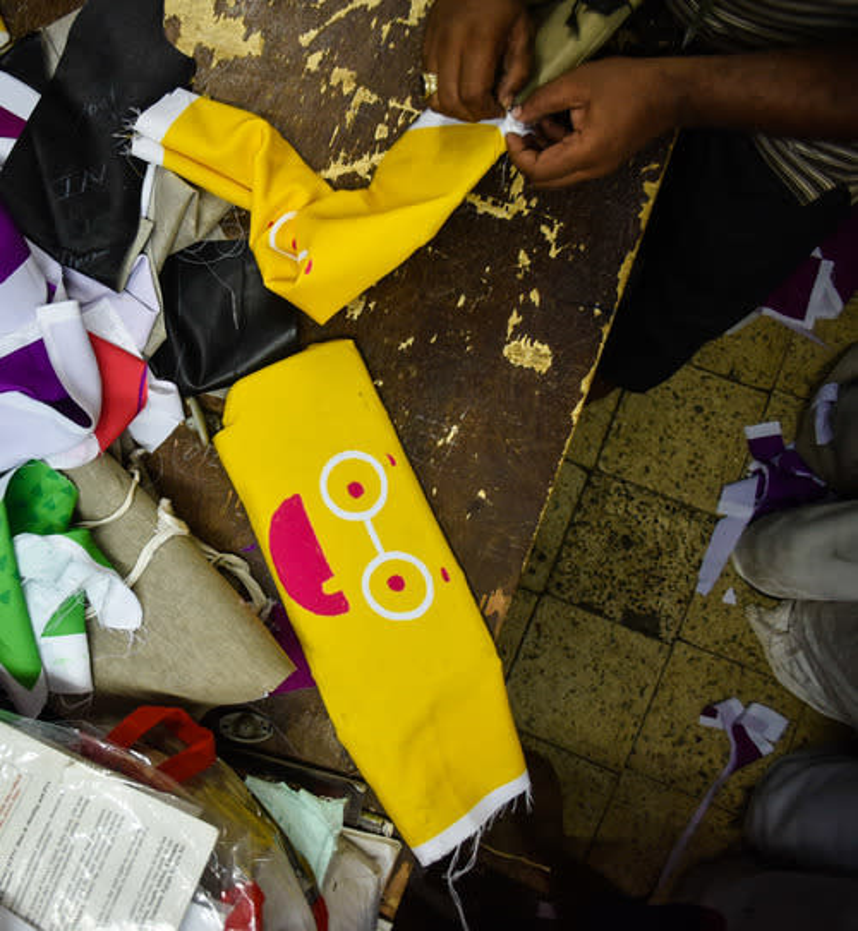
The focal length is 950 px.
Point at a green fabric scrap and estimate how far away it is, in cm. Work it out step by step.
Pixel: (302, 820)
Edges: (254, 777), (333, 852)
Span in the image = √((333 - 254)² + (852 - 777)²) = 109 px
True span ≈ 9.3 cm
Distance = focal length · true span / span in the image = 950 · 9.3 / 109 = 81.1 cm
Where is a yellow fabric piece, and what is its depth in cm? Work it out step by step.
Pixel: (374, 597)
Edges: (277, 366), (472, 828)
Span in the image = √((472 - 277)² + (828 - 366)²) = 501 px
True span ≈ 43.6 cm
Distance = focal length · true span / span in the image = 950 · 43.6 / 501 = 82.7 cm
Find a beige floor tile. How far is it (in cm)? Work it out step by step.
Pixel: (695, 741)
Edges: (659, 780), (747, 669)
Span in the image = √((747 - 659)² + (780 - 669)²) = 142 px
True span ≈ 19.4 cm
Distance = focal length · true span / span in the image = 950 · 19.4 / 142 = 129.8 cm
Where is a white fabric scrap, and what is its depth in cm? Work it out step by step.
Pixel: (726, 530)
Edges: (700, 594), (752, 475)
Span in the image = √((752 - 700)² + (594 - 475)²) = 130 px
True span ≈ 17.7 cm
Distance = focal length · true span / span in the image = 950 · 17.7 / 130 = 129.3 cm
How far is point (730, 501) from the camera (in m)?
1.31
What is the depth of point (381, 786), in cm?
81.8
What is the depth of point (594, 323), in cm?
84.8
